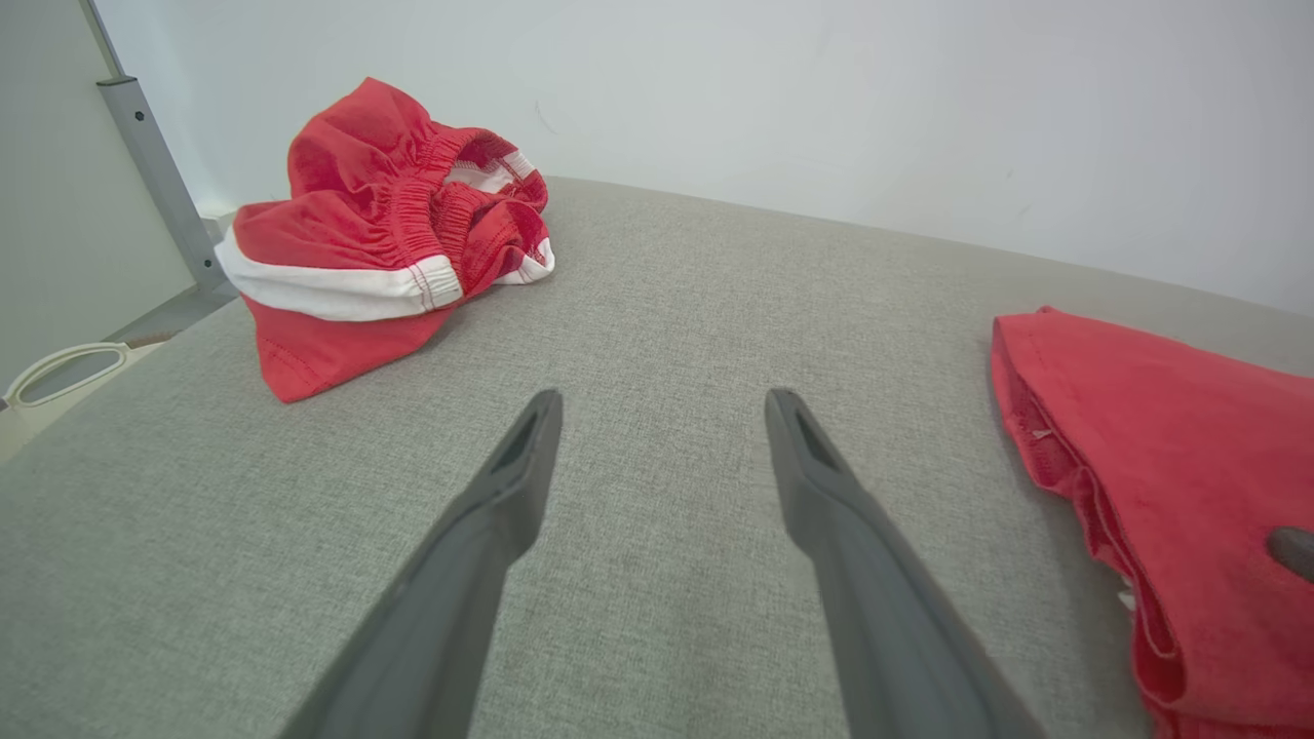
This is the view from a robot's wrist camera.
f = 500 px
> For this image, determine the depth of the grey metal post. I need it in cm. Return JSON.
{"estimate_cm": 63.5}
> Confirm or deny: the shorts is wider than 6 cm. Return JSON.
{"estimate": true}
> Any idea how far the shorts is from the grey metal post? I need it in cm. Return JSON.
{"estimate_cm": 71.9}
